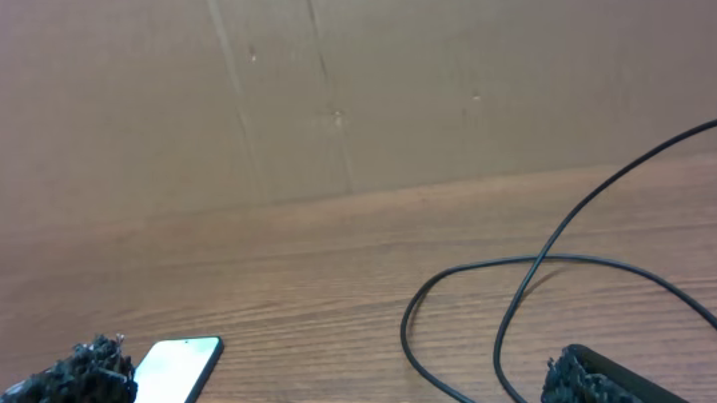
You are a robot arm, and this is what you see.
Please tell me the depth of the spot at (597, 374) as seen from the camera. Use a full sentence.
In camera coordinates, the spot at (597, 374) has a depth of 0.081 meters.

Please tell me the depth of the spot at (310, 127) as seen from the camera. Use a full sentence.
In camera coordinates, the spot at (310, 127) has a depth of 0.633 meters.

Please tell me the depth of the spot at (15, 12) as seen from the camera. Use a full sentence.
In camera coordinates, the spot at (15, 12) has a depth of 0.645 meters.

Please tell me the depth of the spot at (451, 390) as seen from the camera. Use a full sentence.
In camera coordinates, the spot at (451, 390) has a depth of 0.302 meters.

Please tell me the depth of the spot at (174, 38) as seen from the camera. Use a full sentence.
In camera coordinates, the spot at (174, 38) has a depth of 0.616 meters.

